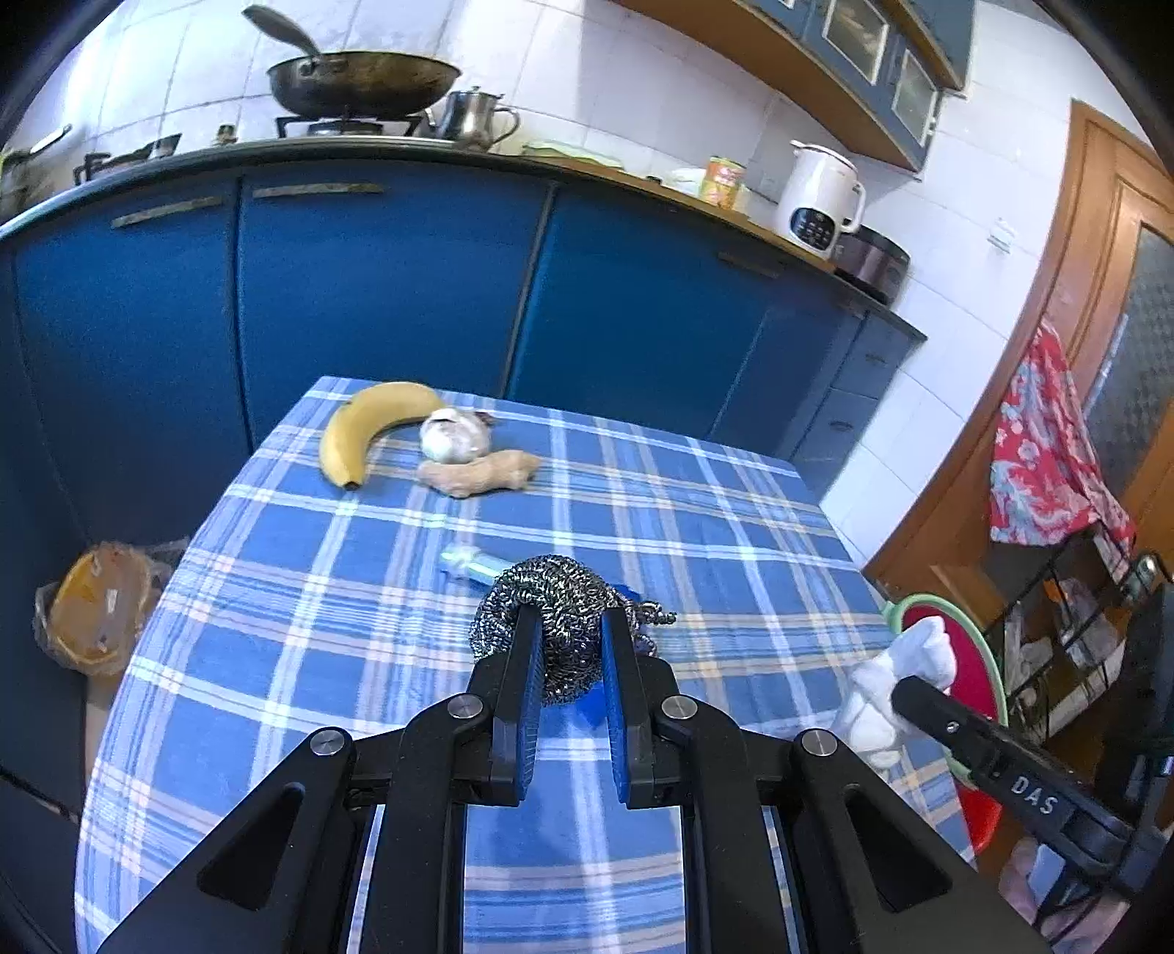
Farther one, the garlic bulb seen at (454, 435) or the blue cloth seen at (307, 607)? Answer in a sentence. Ranking the garlic bulb seen at (454, 435) and the blue cloth seen at (307, 607) by depth, the farther comes out as the garlic bulb.
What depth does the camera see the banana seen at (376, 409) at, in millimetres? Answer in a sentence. The z-distance from the camera to the banana seen at (376, 409) is 335 mm.
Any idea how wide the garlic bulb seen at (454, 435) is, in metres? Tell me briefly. The garlic bulb seen at (454, 435) is roughly 0.054 m across.
